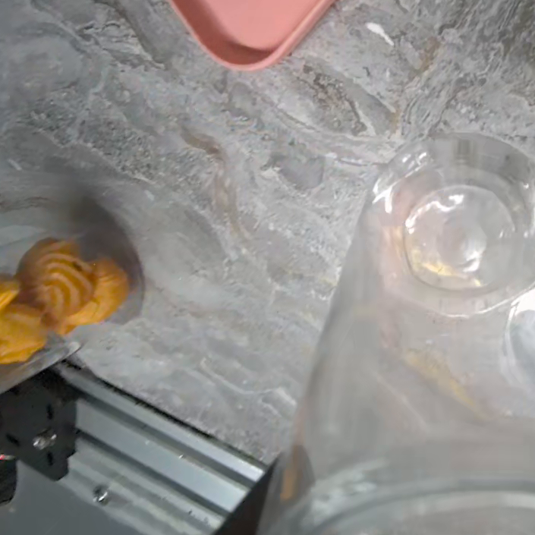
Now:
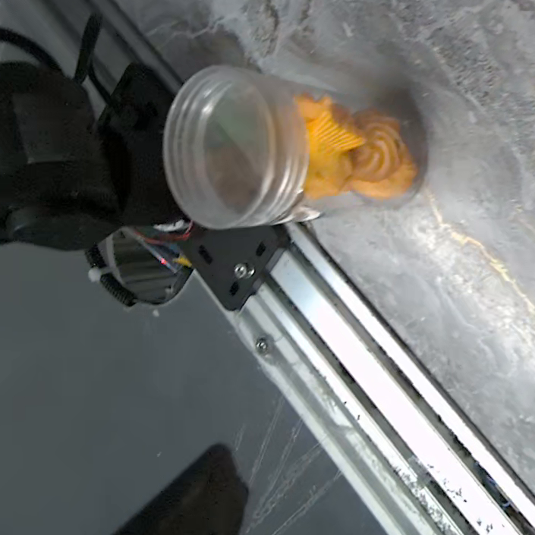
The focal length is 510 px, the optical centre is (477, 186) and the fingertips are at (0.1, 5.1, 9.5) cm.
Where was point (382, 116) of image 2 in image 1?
[56, 243]
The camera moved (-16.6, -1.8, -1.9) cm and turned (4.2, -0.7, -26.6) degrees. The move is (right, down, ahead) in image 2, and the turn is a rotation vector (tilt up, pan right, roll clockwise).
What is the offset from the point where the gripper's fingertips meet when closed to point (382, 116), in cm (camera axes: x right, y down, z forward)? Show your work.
Match in image 1: (56, 243)
Lens distortion: small
With the camera's turn undone = (56, 243) rotated by (-4.2, 0.7, 26.6) degrees = (78, 87)
Disparity in x = 78 - 382 = -304 px
Pixels from centre = 78 - 477 = -399 px
Depth = (focal length * move right - pixels from centre * move ahead) / disparity = (510 * (-16.6) - (-399) * (-1.9)) / (-304) = (-8466 - 758.1) / (-304) = -9224.1 / (-304) = 30.3 cm
Right of the camera: about -5.6 cm
Down from the camera: about -3.9 cm
From the fingertips = (right, down, depth) - fingertips = (-5.6, -3.9, 30.3) - (0.1, 5.1, 9.5) = (-5.7, -9.0, 20.8) cm
Between the fingers? no
